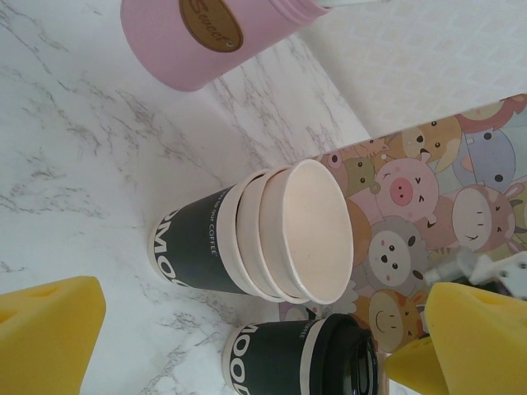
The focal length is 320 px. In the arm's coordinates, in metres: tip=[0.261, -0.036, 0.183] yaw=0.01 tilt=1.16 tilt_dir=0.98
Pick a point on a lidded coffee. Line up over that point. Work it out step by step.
Lidded coffee: pixel (292, 362)
Going straight down, the gripper lands at: (44, 300)
Error right in the image ≈ 0.146 m
Error up in the image ≈ -0.040 m
Image right, in the arm's axes = (cos(yaw), sin(yaw)) = (cos(0.01), sin(0.01)) = (1.000, 0.010)
Image up, in the arm's axes = (-sin(yaw), cos(yaw)) = (-0.010, 1.000)
Move = error right · image right + error up · image up = 0.146 · (1.000, 0.010) + (-0.040) · (-0.010, 1.000) = (0.146, -0.039) m
New position = tip + move = (0.261, -0.036) + (0.146, -0.039) = (0.407, -0.075) m
Distance to move = √(0.146² + (-0.039)²) = 0.151 m
Lined up before moving (within 0.02 m)? 0.151 ≥ 0.02, so no
